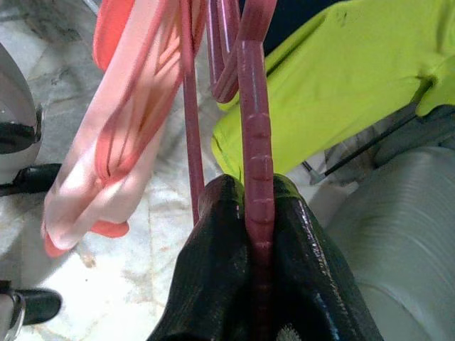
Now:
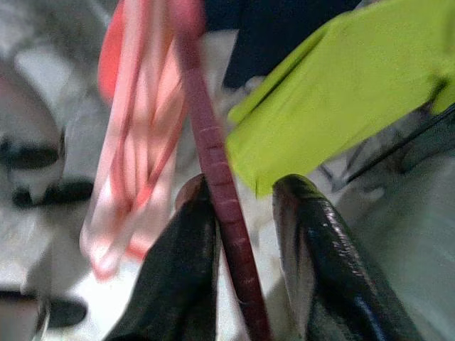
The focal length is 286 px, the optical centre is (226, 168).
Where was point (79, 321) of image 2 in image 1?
[53, 316]
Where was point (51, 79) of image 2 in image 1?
[20, 56]
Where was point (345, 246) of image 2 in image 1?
on the gripper
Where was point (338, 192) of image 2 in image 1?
[316, 185]
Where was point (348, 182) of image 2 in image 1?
[325, 175]
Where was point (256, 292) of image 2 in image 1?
on the gripper
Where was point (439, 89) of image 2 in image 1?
[425, 89]
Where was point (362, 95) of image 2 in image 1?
[352, 88]
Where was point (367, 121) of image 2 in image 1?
[354, 114]
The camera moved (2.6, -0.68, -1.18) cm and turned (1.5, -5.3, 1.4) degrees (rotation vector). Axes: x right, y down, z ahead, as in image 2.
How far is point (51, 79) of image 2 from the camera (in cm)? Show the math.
In image 1: (20, 56)
Lens distortion: small
Without the rotation = (20, 56) rotated by (-1.5, 5.3, -1.4) degrees = (57, 75)
Parallax in x = 57 - 51 = 6 px, too small to triangulate
Depth by eye ≈ 86.3 cm
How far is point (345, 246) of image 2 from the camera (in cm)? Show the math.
In image 1: it moves with the camera, so can't triangulate
Depth by eye ≈ 6.2 cm
